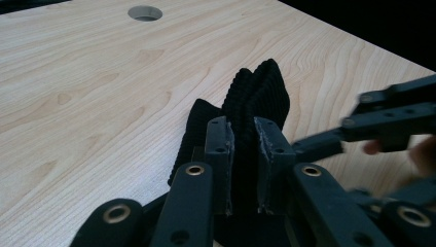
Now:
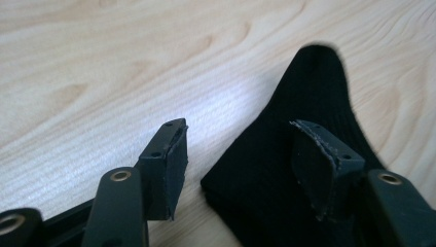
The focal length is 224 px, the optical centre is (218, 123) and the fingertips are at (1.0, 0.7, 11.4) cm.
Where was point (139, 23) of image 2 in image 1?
[89, 109]
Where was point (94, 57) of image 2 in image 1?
[59, 140]
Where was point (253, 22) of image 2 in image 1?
[173, 89]
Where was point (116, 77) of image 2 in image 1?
[78, 150]
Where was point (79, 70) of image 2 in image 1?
[49, 152]
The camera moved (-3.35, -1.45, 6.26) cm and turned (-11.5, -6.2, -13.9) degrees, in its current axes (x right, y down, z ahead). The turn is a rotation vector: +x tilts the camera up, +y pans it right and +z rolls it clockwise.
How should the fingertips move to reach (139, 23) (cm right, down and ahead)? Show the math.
In image 1: (89, 109)
Lens distortion: small
With the camera's turn undone = (89, 109) rotated by (11.5, 6.2, 13.9) degrees = (127, 37)
Disparity in y = 37 - 23 = 14 px
Pixels from centre = 37 - 123 = -86 px
Depth = (focal length × move down - pixels from centre × move ahead) / disparity = (224 × (-1.45) - (-86) × 6.26) / 14 = (-324.8 - (-538.36)) / 14 = 213.56 / 14 = 15.3 cm
Right of the camera = (x - centre x) × depth / focal length = (139 - 218) × 15.3 / 224 = -5.4 cm
Down from the camera = (y - centre y) × depth / focal length = (23 - 123) × 15.3 / 224 = -6.8 cm
Offset = (right, down, depth) - fingertips = (-5.4, -6.8, 15.3) - (1.0, 0.7, 11.4) = (-6.4, -7.5, 3.9) cm
If I closed now, would that point be between the fingertips? no
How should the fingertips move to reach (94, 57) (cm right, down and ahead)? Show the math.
In image 1: (59, 140)
Lens distortion: small
With the camera's turn undone = (59, 140) rotated by (11.5, 6.2, 13.9) degrees = (96, 61)
Disparity in y = 61 - 57 = 4 px, too small to triangulate
Depth by eye ≈ 12.8 cm
Right of the camera = (x - centre x) × depth / focal length = (94 - 218) × 12.8 / 224 = -7.1 cm
Down from the camera = (y - centre y) × depth / focal length = (57 - 123) × 12.8 / 224 = -3.8 cm
Offset = (right, down, depth) - fingertips = (-7.1, -3.8, 12.8) - (1.0, 0.7, 11.4) = (-8.1, -4.5, 1.4) cm
If I closed now, would that point be between the fingertips? no
